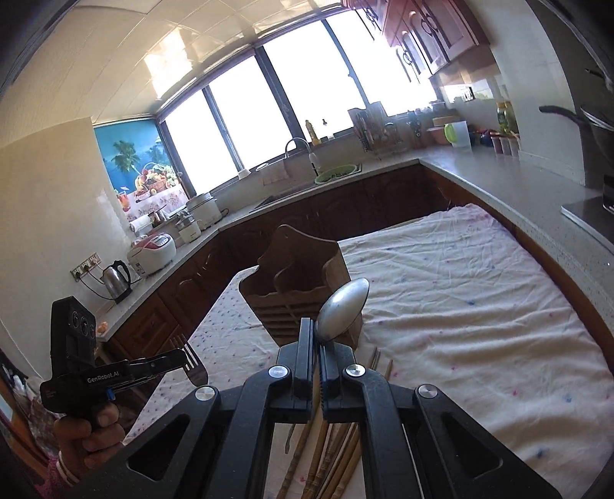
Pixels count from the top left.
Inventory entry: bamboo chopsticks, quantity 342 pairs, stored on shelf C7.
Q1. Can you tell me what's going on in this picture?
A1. A black gripper is holding up a spoon over a cloth-covered table with a brown holder and chopsticks, in a kitchen with wide windows and a long counter, while a hand holds a black device at the left.

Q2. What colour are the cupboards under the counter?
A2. They are dark reddish brown.

Q3. Judging by the image, how wide do you think the metal spoon at x=344, y=308 is? (in cm)
A3. 1.6

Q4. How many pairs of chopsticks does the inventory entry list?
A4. 342 pairs

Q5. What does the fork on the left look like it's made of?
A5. Shiny metal

